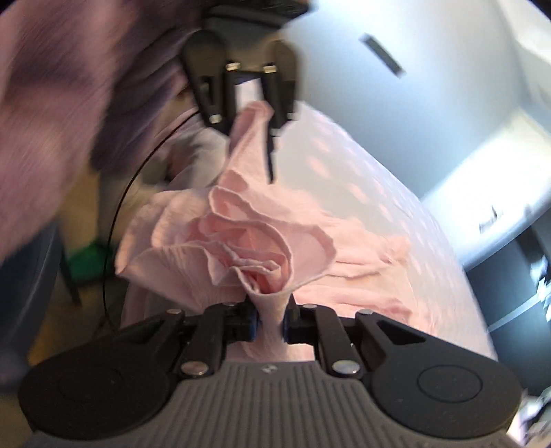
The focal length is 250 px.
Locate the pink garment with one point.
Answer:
(269, 234)

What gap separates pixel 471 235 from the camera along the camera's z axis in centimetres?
210.5

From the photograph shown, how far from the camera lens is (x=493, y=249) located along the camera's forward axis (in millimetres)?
1872

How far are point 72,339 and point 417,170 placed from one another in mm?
2888

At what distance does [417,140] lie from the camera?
200.8 cm

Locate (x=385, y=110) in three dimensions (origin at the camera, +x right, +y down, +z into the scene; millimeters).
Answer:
(919, -994, 1775)

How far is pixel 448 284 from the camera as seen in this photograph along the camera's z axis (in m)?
0.860

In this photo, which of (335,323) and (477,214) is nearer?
(335,323)

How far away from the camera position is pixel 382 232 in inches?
25.65

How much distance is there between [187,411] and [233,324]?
0.156 feet

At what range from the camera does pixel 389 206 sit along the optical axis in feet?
2.812

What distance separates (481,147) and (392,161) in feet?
4.061

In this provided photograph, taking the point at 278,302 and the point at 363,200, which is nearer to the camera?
the point at 278,302

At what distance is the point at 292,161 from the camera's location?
0.558m

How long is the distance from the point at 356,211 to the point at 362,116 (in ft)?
5.153

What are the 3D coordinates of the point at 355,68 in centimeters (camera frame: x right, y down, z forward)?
(59.8, -118.3, 150.3)

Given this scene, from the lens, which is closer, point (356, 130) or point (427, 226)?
point (427, 226)

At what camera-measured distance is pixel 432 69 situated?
1.447 metres
